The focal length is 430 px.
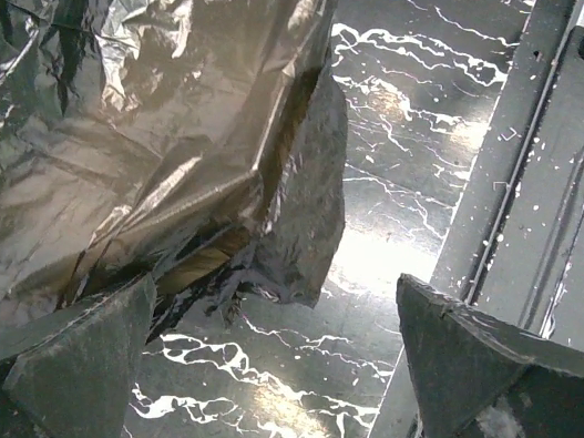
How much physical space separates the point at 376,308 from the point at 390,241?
6.2 cm

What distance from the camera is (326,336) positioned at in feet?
1.26

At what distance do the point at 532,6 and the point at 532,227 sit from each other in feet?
0.73

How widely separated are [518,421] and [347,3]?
1.443 feet

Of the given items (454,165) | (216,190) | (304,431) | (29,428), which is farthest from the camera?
(454,165)

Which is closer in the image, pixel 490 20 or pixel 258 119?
pixel 258 119

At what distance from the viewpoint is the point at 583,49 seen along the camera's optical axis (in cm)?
41.7

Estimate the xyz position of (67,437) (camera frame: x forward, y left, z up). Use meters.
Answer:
(0.086, 0.047, -0.045)

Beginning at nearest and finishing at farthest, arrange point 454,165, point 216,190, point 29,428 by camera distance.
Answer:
1. point 29,428
2. point 216,190
3. point 454,165

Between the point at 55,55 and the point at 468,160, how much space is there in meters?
0.37

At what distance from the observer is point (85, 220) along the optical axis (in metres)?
0.12

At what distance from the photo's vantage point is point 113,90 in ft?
0.40

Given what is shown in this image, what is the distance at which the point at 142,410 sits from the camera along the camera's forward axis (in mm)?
375

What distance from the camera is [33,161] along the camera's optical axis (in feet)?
0.39

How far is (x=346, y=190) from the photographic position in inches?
15.98

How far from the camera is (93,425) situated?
0.323 ft

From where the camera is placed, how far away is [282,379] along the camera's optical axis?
0.38 meters

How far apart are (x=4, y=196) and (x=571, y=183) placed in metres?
0.44

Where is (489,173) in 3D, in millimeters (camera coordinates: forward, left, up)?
(417, -188, 43)

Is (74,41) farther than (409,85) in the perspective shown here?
No

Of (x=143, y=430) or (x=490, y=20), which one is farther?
(x=490, y=20)

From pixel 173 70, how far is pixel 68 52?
0.03m

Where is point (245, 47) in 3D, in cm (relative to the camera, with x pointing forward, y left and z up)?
(12.7, 1.4, 5.0)
